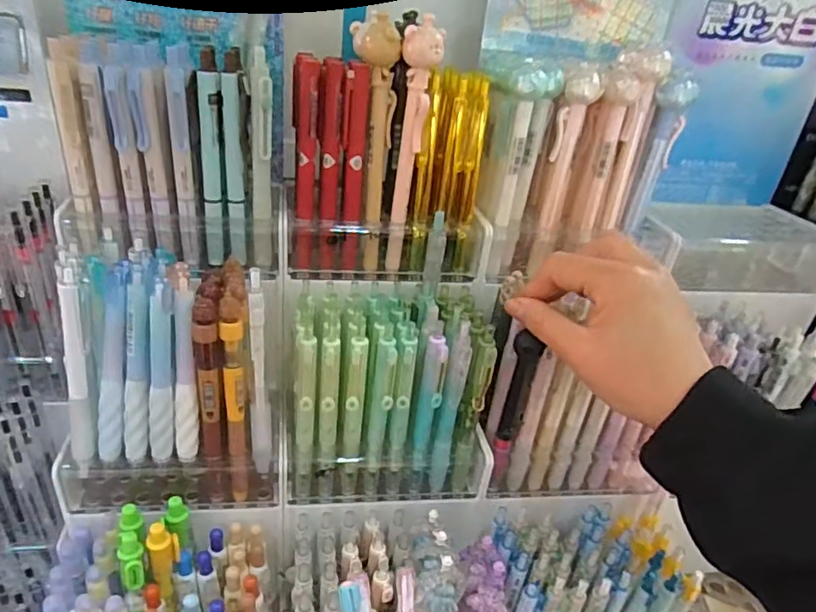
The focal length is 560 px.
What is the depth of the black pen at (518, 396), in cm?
37.5
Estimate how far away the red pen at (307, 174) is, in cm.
36.3
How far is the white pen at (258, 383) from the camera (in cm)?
34.4
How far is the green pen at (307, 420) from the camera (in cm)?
35.9
